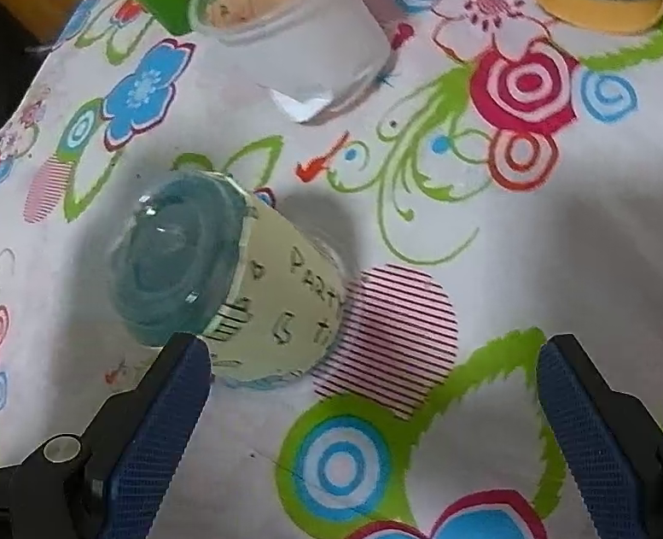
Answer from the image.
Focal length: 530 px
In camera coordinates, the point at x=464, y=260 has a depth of 19.1cm.
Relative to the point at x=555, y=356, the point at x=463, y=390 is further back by 6.9cm.
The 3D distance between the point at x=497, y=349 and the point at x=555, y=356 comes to 7.0cm.
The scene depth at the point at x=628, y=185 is 16.9cm.
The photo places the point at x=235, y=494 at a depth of 19.8cm.
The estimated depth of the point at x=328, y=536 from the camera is 17.5cm.
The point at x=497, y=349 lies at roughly 17.4cm from the camera.
